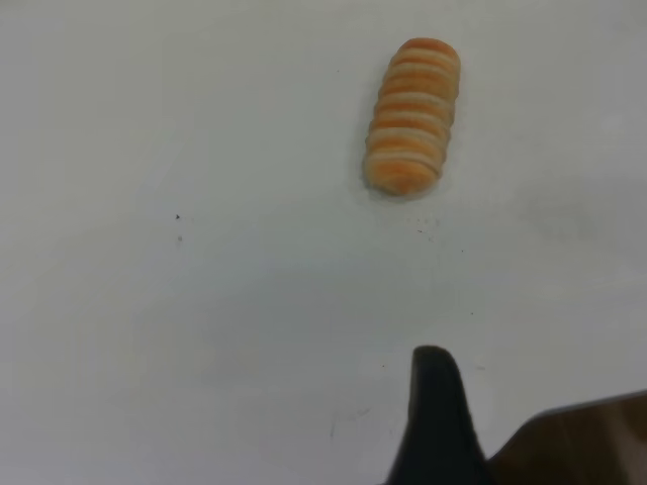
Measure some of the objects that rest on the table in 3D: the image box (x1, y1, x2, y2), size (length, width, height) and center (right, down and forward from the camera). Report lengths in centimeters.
brown bread roll: [364, 38, 460, 195]; [13.9, 6.1, 4.1]; [7.3, -9.9, 50.3] cm

